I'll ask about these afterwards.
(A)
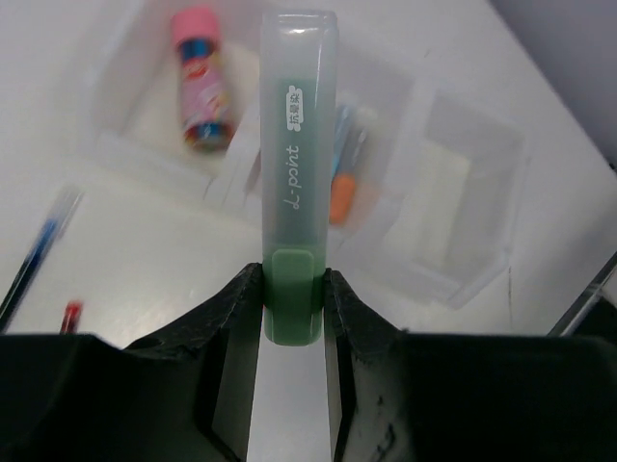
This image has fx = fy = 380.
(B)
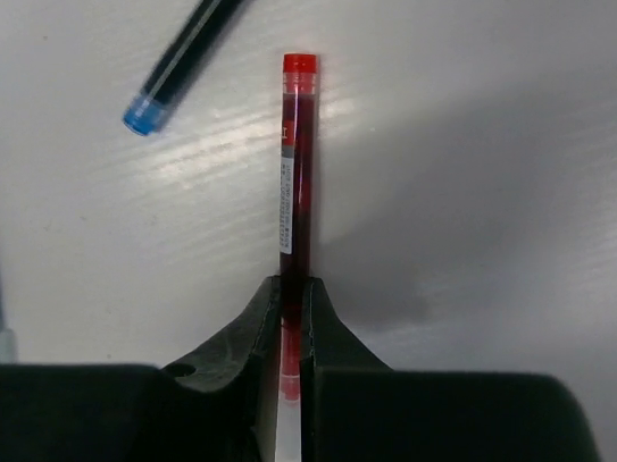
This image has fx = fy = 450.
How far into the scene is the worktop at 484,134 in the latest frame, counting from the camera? 12.8 centimeters
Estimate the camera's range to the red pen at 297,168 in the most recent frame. 13.4 centimeters
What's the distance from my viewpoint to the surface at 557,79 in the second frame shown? 12.1 centimeters
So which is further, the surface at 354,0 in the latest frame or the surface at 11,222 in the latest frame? the surface at 11,222 in the latest frame
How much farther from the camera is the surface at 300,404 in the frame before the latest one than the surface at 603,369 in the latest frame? 19.5 centimeters
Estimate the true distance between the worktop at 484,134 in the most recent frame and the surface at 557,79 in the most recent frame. 2.3 centimeters
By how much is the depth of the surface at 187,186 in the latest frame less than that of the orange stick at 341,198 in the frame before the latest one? 21.2 centimeters
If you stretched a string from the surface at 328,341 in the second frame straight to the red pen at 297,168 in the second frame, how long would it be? 6.0 centimeters
